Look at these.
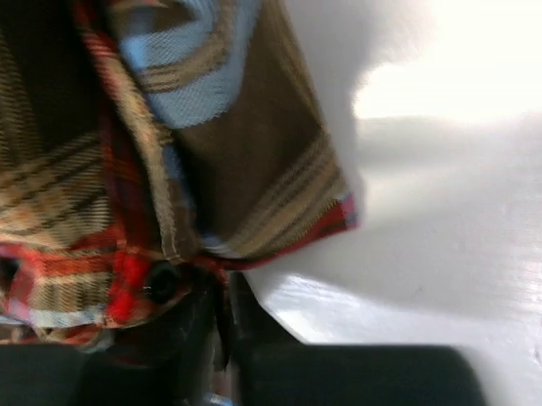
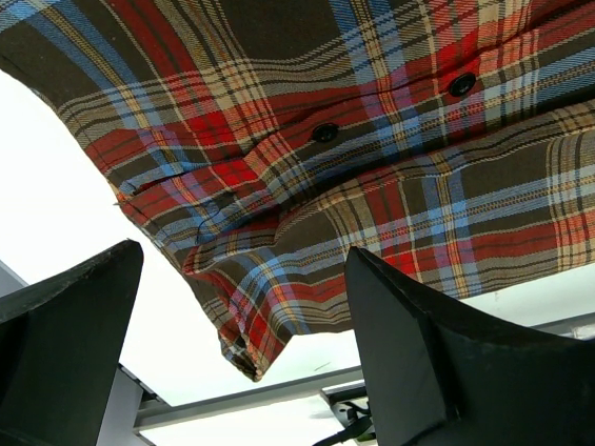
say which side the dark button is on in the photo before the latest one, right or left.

Left.

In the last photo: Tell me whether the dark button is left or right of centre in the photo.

Right.

